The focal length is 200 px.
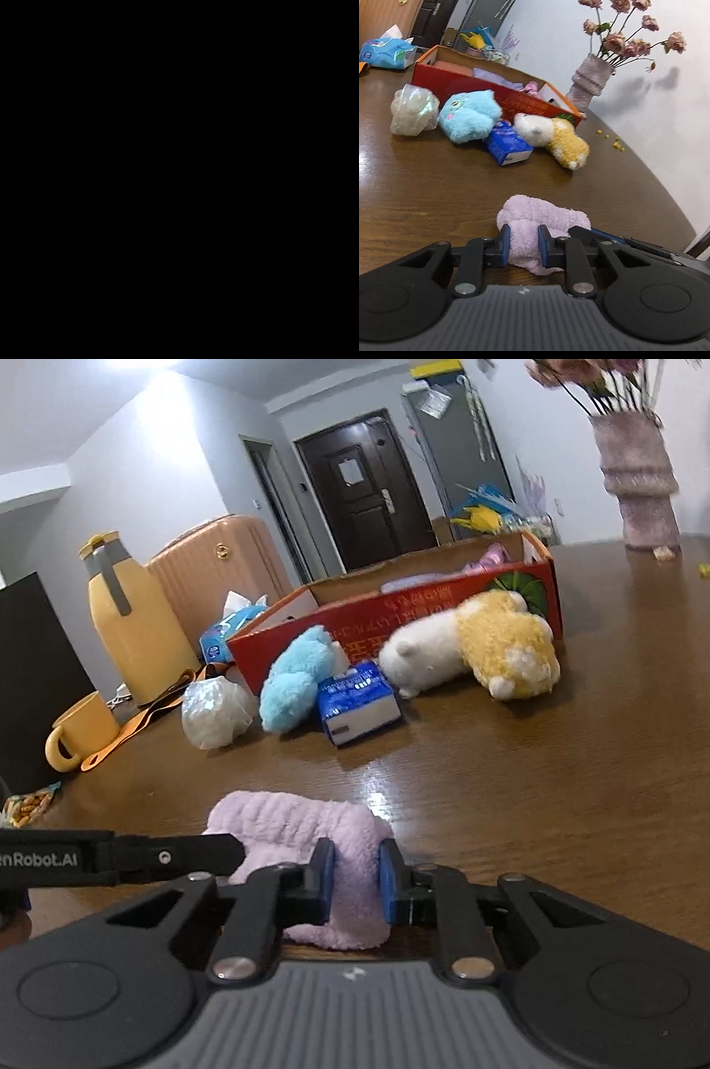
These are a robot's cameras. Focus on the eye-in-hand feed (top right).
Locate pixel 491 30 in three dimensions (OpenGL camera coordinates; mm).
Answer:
(-610, 2176, -2400)

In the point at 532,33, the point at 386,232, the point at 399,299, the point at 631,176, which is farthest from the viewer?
the point at 532,33

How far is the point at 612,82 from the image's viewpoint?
882 mm

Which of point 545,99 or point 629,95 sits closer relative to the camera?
point 545,99

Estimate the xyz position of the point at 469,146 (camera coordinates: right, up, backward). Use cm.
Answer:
(-8.8, 4.0, -26.4)

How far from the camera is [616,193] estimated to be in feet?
1.237

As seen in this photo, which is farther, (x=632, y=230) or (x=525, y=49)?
(x=525, y=49)

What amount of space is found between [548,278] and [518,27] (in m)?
2.521

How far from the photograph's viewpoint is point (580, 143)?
324mm

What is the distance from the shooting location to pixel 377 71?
29.9 cm

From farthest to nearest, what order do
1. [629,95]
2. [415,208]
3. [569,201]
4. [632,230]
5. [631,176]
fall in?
[629,95] → [631,176] → [632,230] → [569,201] → [415,208]

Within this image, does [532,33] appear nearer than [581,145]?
No

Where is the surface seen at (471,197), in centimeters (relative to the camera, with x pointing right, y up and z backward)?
(-6.5, -2.3, -20.0)

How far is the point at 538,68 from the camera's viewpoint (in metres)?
1.479

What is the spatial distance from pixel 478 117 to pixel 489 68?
31.4cm

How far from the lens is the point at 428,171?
0.639 ft

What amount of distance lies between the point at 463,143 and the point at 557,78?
3.971 ft

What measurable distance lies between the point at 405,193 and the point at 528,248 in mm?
124

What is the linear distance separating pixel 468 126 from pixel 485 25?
306.4 cm

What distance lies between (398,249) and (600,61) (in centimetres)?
81.0

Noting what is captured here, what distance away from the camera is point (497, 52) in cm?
180.2

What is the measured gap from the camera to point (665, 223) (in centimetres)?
40.9

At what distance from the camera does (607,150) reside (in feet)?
1.865
